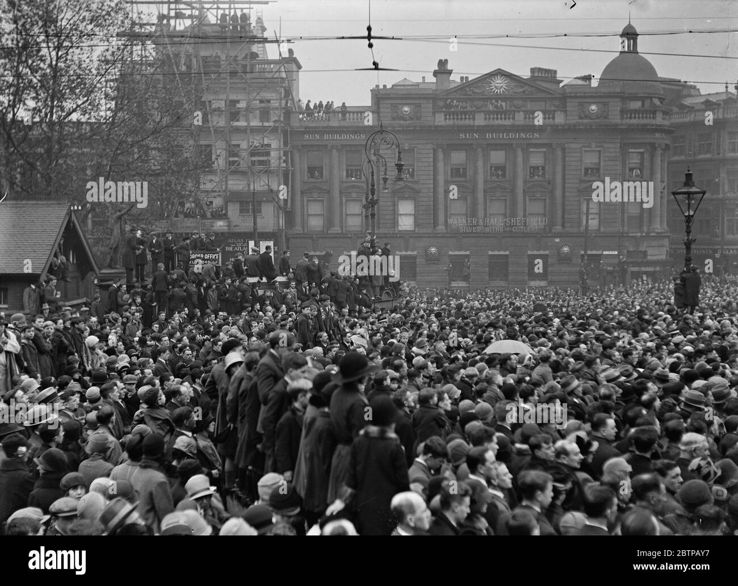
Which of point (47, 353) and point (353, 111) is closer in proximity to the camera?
point (47, 353)

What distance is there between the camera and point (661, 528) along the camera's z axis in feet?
23.2

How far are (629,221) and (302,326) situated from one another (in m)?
53.1

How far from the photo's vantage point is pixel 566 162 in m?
68.8

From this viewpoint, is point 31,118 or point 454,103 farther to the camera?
point 454,103

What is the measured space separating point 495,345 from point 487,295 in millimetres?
32395

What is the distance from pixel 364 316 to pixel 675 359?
1278 cm

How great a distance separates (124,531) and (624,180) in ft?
209

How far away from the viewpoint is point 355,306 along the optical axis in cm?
3167

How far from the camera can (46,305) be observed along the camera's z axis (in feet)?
74.0

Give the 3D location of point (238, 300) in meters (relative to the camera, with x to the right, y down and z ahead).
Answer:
(-4.04, 0.24, 28.45)

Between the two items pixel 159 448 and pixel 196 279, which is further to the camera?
pixel 196 279

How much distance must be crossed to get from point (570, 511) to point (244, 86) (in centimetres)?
5642

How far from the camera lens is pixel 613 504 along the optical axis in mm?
7027

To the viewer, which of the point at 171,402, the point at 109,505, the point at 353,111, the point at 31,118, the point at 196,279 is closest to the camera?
the point at 109,505

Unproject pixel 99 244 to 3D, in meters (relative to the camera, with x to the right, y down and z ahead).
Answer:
(-12.93, -2.33, 44.28)

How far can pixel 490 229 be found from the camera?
6912cm

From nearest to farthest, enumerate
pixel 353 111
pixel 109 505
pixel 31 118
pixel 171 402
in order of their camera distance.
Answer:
pixel 109 505, pixel 171 402, pixel 31 118, pixel 353 111

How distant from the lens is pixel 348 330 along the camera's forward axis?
22078 millimetres

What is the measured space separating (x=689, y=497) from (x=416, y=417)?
2.95 meters

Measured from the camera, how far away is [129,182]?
1435 inches

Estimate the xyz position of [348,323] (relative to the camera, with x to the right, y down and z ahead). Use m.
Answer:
(-0.56, 0.83, 24.72)

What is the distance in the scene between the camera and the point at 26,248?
23.7 m
